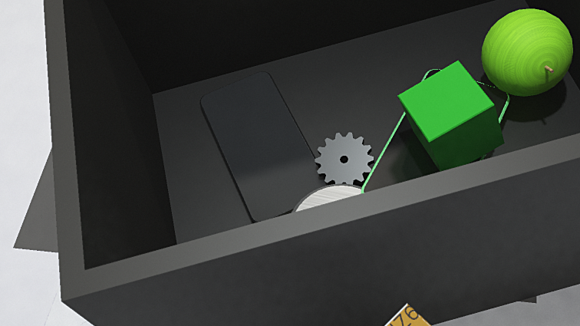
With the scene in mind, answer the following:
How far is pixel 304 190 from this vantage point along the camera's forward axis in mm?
547

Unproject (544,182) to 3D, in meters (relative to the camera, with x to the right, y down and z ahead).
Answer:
(0.124, 0.010, 0.315)

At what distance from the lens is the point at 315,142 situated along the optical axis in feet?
1.902

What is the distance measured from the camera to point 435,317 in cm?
47.3

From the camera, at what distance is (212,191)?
0.568m

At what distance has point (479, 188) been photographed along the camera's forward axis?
0.993ft

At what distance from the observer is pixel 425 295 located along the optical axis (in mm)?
422

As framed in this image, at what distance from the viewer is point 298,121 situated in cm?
59.3

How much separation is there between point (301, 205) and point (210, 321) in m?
0.164

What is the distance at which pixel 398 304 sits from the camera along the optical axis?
425mm

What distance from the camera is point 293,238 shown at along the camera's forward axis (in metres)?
0.300

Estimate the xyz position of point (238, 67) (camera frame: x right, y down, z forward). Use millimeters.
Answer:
(-50, -93, 629)

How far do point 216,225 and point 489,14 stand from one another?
33.3cm

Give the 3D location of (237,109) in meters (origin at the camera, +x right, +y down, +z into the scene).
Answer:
(-0.049, -0.050, 0.599)

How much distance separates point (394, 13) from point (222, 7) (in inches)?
6.65

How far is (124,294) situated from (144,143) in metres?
0.238

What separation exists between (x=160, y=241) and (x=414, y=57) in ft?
0.974

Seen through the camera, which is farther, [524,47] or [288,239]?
[524,47]

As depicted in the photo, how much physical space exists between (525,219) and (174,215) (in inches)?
12.22
